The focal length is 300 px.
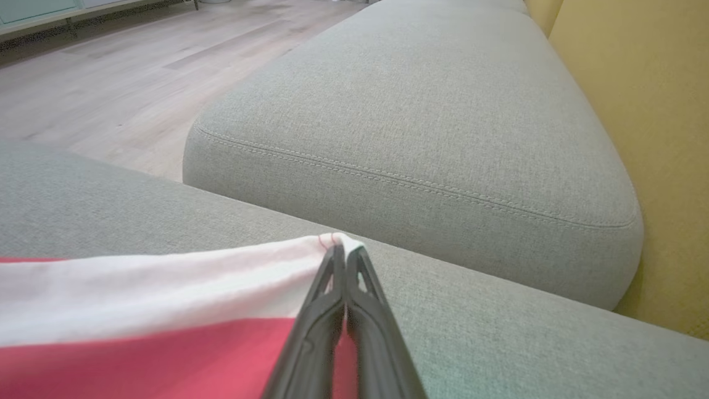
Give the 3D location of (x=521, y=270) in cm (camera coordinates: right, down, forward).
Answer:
(16.6, 7.0, 30.2)

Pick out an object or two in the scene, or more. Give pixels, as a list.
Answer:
- white band (132, 285)

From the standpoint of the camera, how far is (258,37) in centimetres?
198.4

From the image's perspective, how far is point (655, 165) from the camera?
0.362 meters

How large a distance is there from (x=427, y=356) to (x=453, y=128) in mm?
277

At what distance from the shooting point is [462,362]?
0.131 meters

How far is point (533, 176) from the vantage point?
311mm

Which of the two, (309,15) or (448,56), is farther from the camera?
(309,15)

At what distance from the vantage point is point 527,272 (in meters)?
0.302

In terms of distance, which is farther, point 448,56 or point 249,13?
point 249,13

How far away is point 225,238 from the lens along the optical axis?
0.189m

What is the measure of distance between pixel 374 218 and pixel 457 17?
72.7cm

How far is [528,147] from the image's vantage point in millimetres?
338

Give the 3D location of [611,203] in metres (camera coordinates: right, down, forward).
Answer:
(0.254, 0.004, 0.304)

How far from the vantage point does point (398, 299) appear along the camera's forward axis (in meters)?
0.158

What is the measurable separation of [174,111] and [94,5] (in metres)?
1.377

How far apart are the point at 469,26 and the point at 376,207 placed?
2.049 ft

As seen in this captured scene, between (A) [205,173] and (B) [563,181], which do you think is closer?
(B) [563,181]
